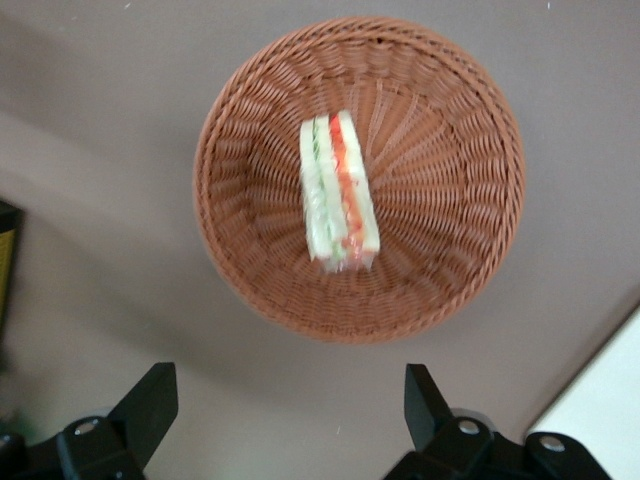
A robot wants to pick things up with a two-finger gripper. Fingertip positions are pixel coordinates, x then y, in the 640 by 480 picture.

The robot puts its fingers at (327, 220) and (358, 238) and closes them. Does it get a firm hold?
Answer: No

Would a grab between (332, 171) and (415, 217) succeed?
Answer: No

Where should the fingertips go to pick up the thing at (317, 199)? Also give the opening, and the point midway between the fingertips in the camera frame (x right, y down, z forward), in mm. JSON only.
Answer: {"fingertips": [[301, 205], [383, 253]], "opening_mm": 74, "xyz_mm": [16, -12, 301]}

